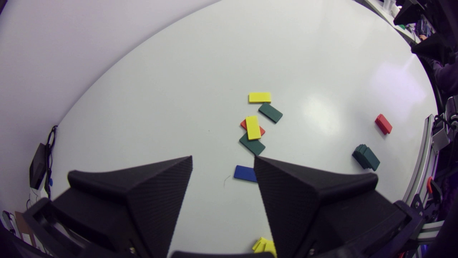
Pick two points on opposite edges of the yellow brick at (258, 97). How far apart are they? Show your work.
Physical size: about 4.3 cm
Edges: (248, 97), (271, 97)
Apparent size = 271 - 248 = 23 px
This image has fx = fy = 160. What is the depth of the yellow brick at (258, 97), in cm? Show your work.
Distance from the camera = focal length * physical size / apparent size = 160 * 4.3 / 23 = 29.9 cm
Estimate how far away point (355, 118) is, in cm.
24.5
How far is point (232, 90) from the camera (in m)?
0.329
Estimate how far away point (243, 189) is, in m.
0.238
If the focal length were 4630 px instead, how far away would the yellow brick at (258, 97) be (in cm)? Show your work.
Distance from the camera = focal length * physical size / apparent size = 4630 * 4.3 / 23 = 865.6 cm
